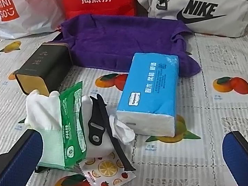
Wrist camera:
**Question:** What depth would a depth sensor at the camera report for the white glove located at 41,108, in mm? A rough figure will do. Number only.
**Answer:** 318

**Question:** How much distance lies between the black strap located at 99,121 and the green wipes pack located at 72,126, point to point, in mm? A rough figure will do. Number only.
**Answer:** 43

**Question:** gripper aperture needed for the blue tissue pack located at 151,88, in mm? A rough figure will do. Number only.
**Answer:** 87

